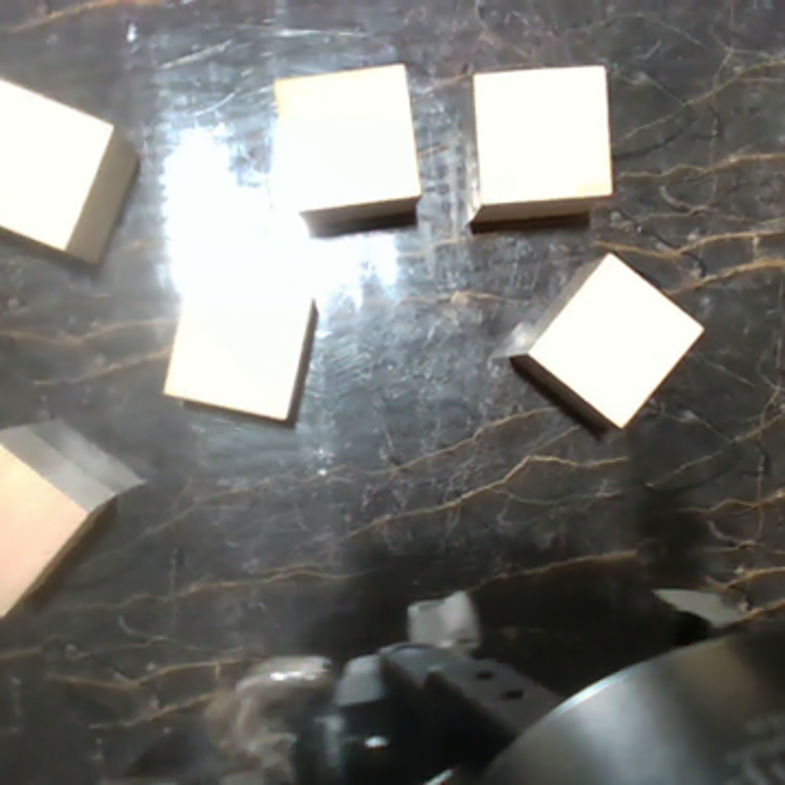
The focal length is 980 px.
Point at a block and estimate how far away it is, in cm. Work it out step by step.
Pixel: (49, 162)
Edge pixels: (18, 234), (70, 107)
Size in the image = √((70 - 18)² + (234 - 107)²) = 137 px
Real size ≈ 5.0 cm
Depth = focal length × real size / size in the image = 980 × 5.0 / 137 = 35.8 cm
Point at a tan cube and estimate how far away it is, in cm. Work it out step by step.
Pixel: (541, 107)
Edge pixels: (536, 71), (544, 217)
Size in the image = √((544 - 536)² + (217 - 71)²) = 146 px
Real size ≈ 5.5 cm
Depth = focal length × real size / size in the image = 980 × 5.5 / 146 = 36.9 cm
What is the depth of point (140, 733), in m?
0.421
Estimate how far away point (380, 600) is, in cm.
42.7
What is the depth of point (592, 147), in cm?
37.7
